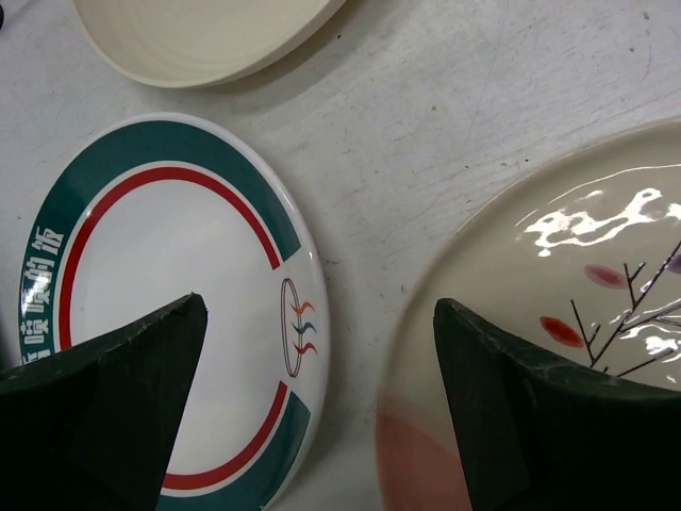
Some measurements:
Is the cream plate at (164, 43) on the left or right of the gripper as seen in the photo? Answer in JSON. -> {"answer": "left"}
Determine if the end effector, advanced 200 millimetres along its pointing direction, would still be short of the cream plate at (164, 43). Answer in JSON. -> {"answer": false}
